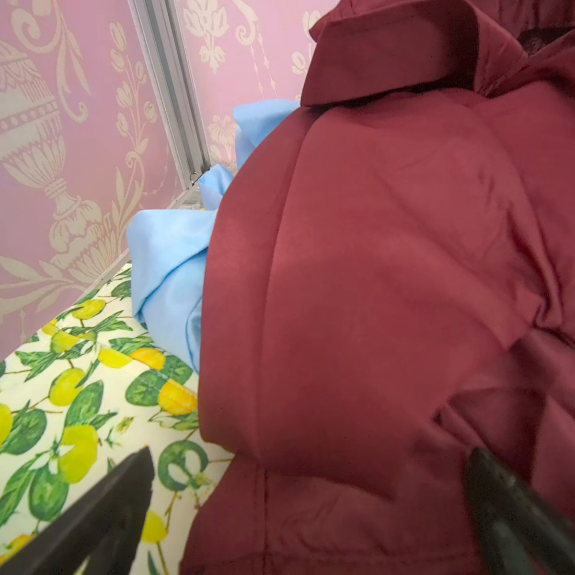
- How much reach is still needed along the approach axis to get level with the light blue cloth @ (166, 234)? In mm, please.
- Estimated 109mm.
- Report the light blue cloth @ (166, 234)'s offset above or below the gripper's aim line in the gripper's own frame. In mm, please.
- It's 30mm up in the gripper's frame.
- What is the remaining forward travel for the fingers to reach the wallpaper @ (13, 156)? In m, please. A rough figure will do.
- 0.21m along the approach axis.
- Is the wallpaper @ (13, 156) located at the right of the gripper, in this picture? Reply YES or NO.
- NO
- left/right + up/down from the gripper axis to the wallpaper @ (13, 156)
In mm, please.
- Go 231mm left and 56mm up.
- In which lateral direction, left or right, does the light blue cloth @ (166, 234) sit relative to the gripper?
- The answer is left.
